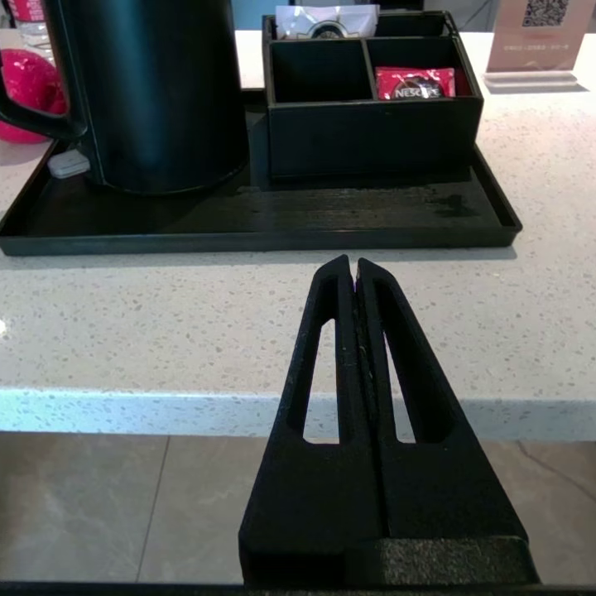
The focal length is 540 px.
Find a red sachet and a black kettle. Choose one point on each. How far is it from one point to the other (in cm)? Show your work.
Red sachet: pixel (403, 84), depth ≈ 45.0 cm
Black kettle: pixel (142, 50), depth ≈ 34.5 cm
Offset in the image plane ≈ 18.9 cm
Depth offset = 45.0 - 34.5 = 10.5 cm
Total distance = sqrt(offset in the image plane^2 + depth offset^2) = sqrt(18.9^2 + 10.5^2) = 21.6 cm
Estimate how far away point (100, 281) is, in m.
0.353
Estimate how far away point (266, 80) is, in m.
0.415
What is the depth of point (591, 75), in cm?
59.1
